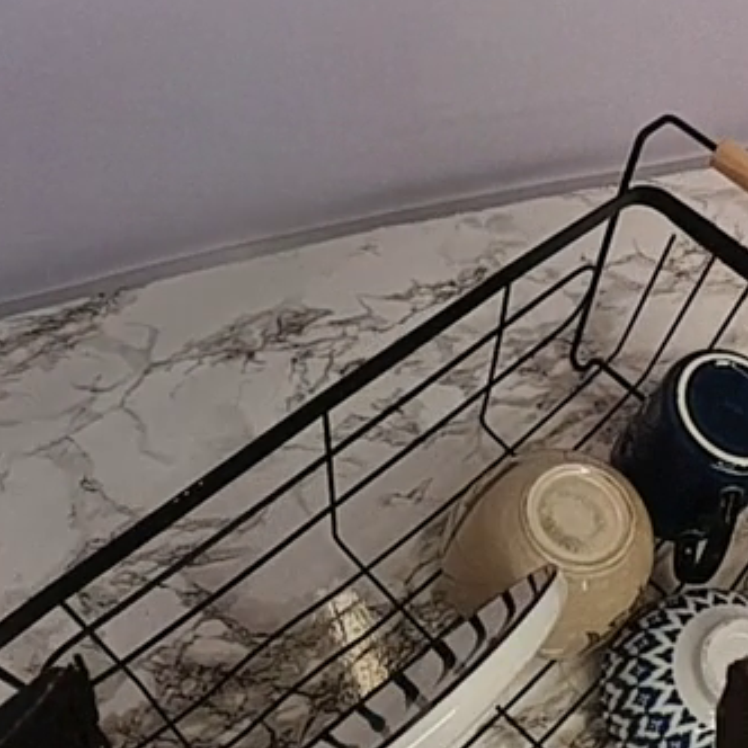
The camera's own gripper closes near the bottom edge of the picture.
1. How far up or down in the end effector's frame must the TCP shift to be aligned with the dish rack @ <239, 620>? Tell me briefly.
The gripper should go 22.7 centimeters down.
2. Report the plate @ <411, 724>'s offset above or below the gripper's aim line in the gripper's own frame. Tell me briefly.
9.6 centimeters down relative to the gripper axis.
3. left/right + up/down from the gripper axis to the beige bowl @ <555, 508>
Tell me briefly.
You'd move 7.5 centimeters right and 14.5 centimeters down.
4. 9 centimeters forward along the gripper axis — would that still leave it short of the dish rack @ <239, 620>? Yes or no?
Yes
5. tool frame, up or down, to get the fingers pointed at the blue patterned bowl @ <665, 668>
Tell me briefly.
Go down.
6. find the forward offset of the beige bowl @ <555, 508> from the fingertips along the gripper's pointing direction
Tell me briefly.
About 22.7 centimeters.
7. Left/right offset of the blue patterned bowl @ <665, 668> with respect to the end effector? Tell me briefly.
It's 13.0 centimeters right.
